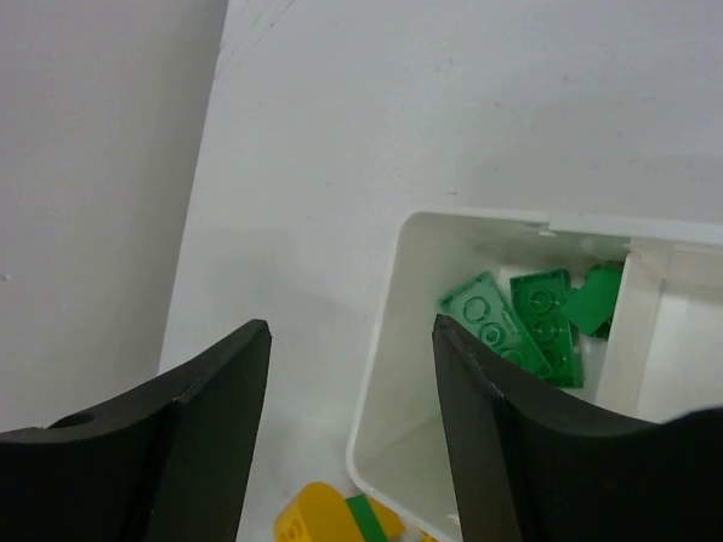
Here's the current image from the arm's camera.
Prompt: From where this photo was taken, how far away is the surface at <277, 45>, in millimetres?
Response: 512 mm

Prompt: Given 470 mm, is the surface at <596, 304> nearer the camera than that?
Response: yep

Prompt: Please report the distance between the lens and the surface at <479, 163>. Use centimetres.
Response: 32 cm

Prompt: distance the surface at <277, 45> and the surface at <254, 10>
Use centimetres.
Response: 9 cm

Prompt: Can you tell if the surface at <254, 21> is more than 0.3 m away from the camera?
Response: yep

